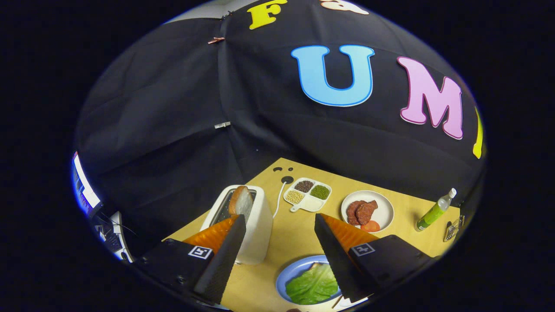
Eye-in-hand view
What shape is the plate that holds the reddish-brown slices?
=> Round
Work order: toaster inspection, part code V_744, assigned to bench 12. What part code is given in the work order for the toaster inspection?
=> The part code is V_744.
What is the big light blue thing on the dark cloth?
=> It is a cutout of the letter U.
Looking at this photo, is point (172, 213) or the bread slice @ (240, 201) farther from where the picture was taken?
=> Point (172, 213).
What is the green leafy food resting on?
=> The green leafy food is on a blue and white plate.
